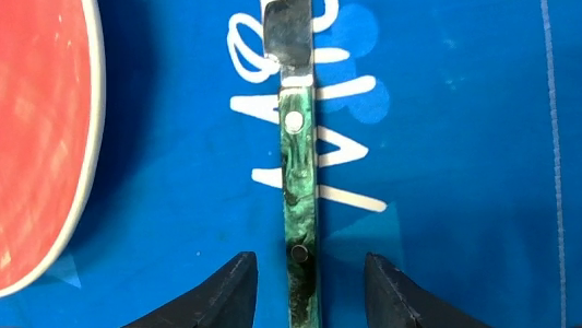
<question>Sideways distance, fingertips to the plate at pixel (18, 117)?</question>
<answer>left 4.9 inches</answer>
<question>Tool tip moves 1 inch along its heading. Still short of the plate at pixel (18, 117) afterwards? (yes/no)</question>
<answer>yes</answer>
<question>I need the distance from the fingertips to the knife at pixel (299, 215).</question>
<answer>0.6 inches</answer>
